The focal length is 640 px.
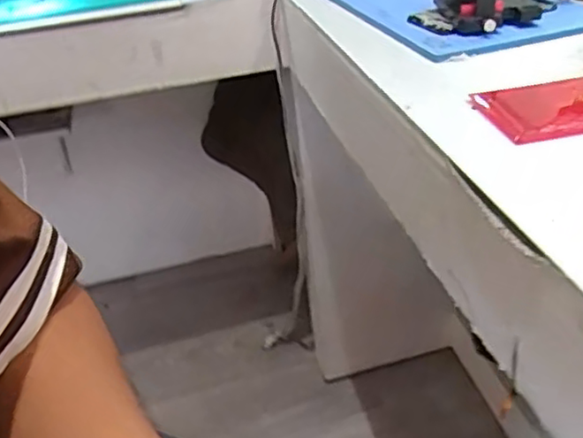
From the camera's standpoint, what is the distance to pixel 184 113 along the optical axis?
55.48 inches

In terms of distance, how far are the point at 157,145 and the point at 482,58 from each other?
1025 millimetres

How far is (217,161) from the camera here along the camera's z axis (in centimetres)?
144.9

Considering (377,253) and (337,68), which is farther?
(377,253)

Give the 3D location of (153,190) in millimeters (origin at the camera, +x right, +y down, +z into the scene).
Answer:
(-333, -70, 1574)

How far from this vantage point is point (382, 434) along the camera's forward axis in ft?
4.047

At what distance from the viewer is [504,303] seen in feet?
1.341

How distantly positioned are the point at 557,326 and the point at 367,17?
0.459 meters

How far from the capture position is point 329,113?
2.366ft

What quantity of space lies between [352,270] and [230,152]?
0.392 metres

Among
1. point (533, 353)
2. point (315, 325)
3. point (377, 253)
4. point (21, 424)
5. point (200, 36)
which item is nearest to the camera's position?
point (21, 424)

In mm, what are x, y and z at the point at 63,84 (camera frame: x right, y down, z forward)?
(-317, -188, 901)

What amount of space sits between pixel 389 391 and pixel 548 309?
97.2 cm

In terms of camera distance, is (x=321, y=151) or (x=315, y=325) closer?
(x=321, y=151)

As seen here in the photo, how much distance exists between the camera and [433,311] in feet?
3.931

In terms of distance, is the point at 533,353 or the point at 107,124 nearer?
the point at 533,353

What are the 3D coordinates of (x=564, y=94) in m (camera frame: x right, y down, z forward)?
(0.230, -0.104, 0.519)

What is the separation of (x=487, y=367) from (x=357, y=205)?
39.0 centimetres

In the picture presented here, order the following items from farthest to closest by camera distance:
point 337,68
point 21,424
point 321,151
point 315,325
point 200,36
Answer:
point 315,325, point 321,151, point 200,36, point 337,68, point 21,424

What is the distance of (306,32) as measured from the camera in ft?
2.459

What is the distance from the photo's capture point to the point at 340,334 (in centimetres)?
131.8

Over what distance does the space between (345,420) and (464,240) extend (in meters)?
0.877

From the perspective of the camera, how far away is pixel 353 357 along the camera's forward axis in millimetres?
1335
